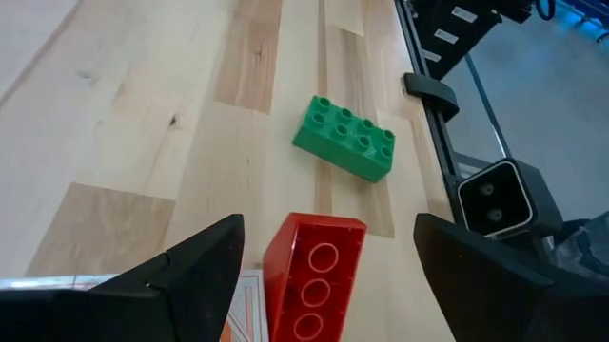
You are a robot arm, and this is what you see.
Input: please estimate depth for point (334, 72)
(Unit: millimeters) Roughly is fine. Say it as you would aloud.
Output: Two hundred sixty millimetres
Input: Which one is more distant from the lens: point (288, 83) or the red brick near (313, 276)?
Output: Point (288, 83)
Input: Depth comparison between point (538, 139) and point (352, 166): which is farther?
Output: Point (538, 139)
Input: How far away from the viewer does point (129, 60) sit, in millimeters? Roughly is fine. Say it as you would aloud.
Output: One hundred ninety millimetres
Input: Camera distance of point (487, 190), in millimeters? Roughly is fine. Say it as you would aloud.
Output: Two hundred one millimetres
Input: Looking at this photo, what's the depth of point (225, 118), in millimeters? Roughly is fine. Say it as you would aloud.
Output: One hundred ninety-four millimetres
